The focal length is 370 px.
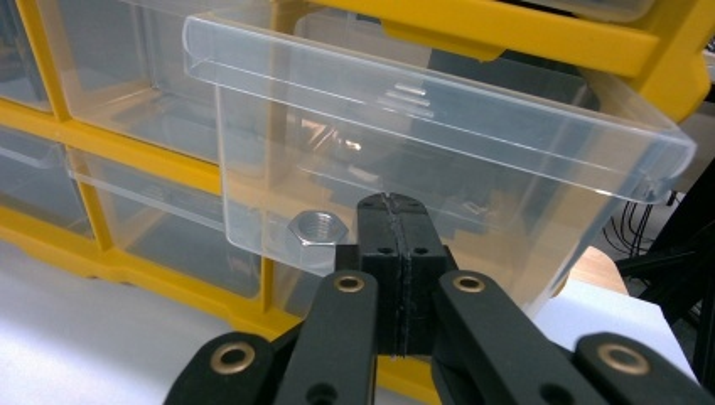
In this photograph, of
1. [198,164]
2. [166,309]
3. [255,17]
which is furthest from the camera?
[166,309]

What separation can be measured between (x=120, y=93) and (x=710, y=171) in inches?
53.76

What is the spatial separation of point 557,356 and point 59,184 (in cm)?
28.3

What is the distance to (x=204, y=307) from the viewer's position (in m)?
0.24

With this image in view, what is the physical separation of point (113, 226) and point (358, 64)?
214 mm

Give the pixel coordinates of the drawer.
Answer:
(439, 161)

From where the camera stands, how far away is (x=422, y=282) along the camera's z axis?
0.262 ft

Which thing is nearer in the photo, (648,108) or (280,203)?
(648,108)

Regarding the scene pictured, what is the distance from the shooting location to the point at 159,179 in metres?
0.19

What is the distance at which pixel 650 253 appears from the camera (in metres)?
1.07

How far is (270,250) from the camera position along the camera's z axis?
0.17m

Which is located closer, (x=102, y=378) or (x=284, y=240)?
(x=284, y=240)

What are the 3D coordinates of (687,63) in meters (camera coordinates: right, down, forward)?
(0.089, -0.037, 0.098)

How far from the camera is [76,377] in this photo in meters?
0.20

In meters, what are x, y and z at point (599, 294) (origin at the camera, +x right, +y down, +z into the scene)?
(0.219, 0.083, 0.328)

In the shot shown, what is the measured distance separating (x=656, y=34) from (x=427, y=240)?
0.293 feet

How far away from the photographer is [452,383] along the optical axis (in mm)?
69

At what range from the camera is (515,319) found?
0.06 metres
